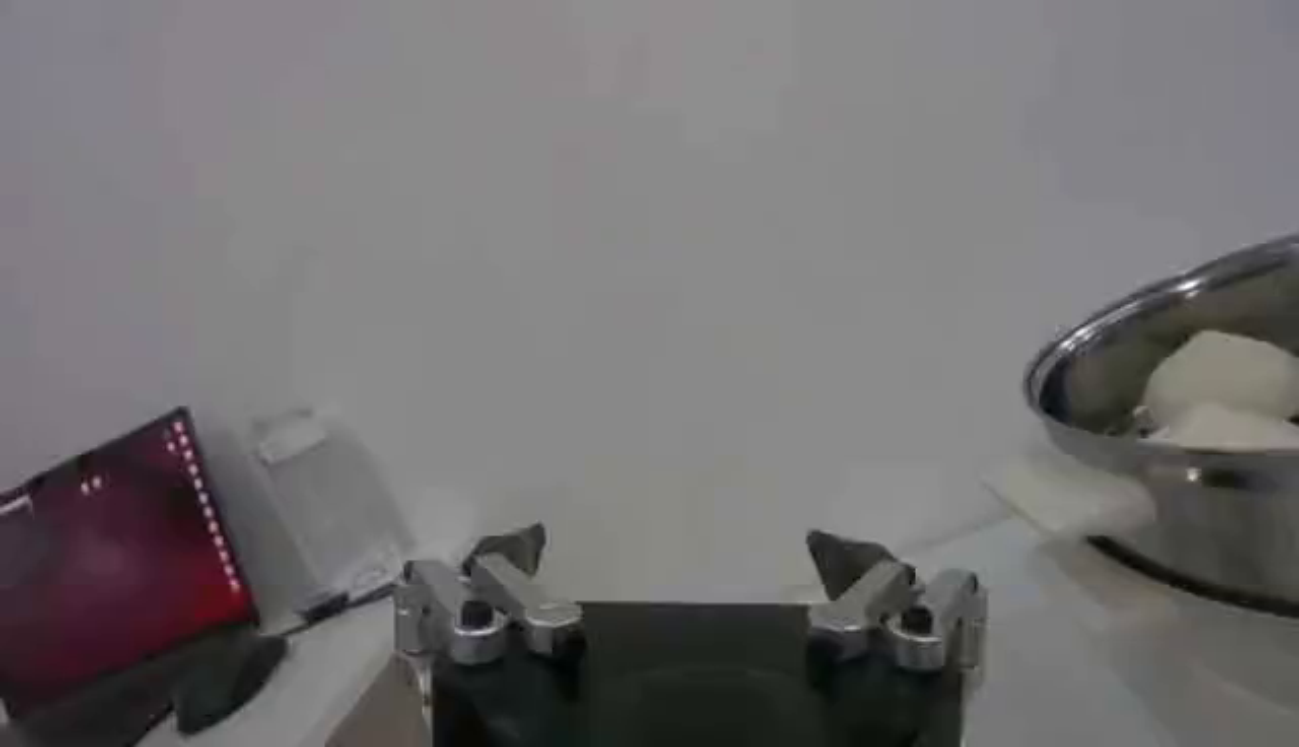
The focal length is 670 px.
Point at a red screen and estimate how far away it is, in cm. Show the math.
Location: (102, 579)
Opposite edges: (58, 465), (138, 662)
Apparent size = sqrt((138 - 58)^2 + (662 - 465)^2) = 213 px
Actual size: about 24.2 cm
Depth = focal length * actual size / apparent size = 670 * 24.2 / 213 = 76.1 cm
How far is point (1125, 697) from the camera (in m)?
0.434
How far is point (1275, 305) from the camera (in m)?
0.416
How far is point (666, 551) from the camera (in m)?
0.721
